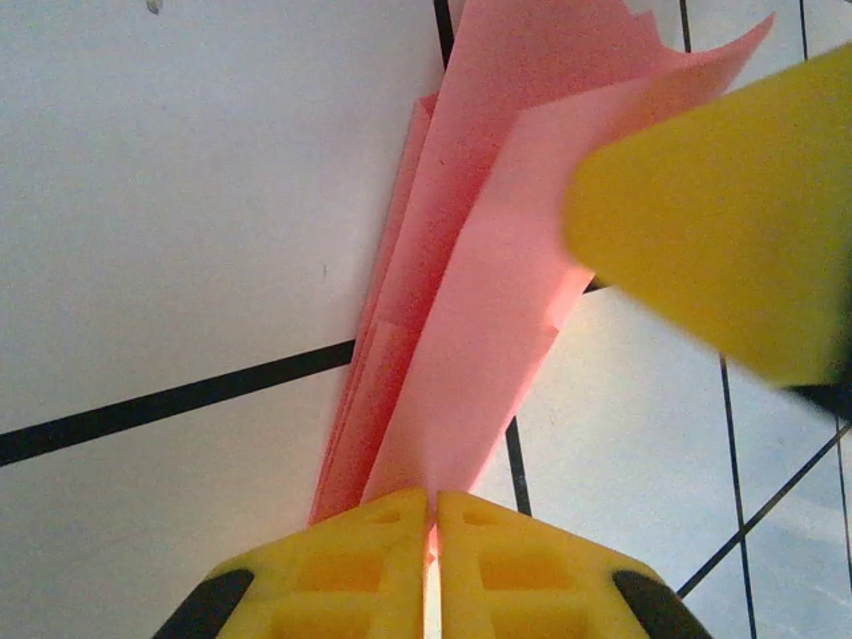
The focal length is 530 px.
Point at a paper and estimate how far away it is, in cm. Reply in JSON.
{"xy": [551, 79], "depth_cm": 11.6}
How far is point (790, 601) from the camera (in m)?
0.207
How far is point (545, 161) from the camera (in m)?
0.101
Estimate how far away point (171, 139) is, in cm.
7.7
